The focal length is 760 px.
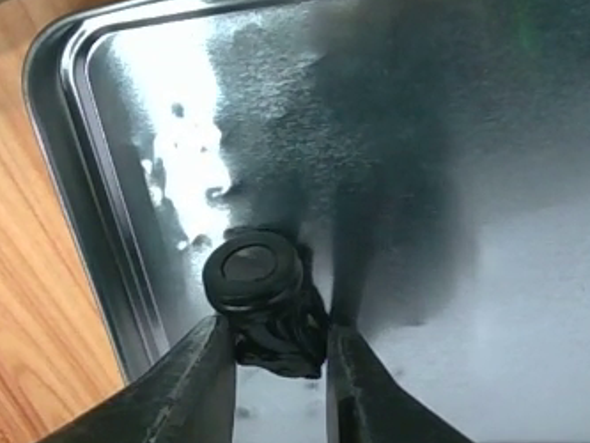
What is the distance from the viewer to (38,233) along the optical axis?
148 mm

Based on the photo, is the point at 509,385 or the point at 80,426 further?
the point at 509,385

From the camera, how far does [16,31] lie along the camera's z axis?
130 millimetres

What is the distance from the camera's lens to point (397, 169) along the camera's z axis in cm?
13.3

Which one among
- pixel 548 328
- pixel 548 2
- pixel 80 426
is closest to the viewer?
pixel 80 426

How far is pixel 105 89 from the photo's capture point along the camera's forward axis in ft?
0.43

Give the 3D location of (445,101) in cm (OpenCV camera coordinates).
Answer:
(2.5, -2.0, 12.7)

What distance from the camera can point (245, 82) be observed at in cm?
12.8

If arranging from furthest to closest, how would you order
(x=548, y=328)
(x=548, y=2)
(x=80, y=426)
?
(x=548, y=328), (x=548, y=2), (x=80, y=426)

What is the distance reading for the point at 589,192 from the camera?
13.2 centimetres

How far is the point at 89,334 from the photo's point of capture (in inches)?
6.22

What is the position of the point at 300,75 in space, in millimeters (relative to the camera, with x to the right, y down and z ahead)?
(1, -24, 127)

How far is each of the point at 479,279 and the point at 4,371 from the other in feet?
0.34

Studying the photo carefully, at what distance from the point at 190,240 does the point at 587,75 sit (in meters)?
0.07

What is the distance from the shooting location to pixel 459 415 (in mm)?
157

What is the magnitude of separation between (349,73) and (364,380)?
1.98 inches

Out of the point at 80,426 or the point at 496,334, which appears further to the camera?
the point at 496,334

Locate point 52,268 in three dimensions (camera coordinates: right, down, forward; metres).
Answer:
(-0.048, 0.009, 0.151)

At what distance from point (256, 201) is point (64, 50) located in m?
0.04

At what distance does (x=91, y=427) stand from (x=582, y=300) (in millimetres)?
94

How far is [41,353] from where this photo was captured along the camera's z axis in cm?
16.2

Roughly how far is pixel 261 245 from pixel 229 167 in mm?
15
